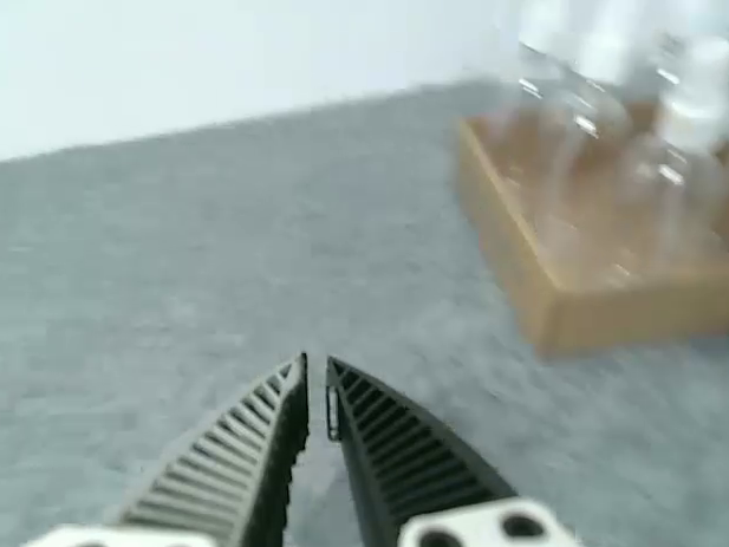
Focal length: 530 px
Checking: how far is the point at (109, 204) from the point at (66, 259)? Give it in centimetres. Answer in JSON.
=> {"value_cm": 6}
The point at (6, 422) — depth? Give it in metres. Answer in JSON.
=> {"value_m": 0.26}
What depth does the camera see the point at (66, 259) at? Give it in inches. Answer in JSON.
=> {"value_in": 13}
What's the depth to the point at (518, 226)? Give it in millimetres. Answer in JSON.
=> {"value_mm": 297}
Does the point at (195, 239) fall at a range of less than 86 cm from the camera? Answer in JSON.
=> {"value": true}
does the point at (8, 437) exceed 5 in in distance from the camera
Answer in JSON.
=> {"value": true}
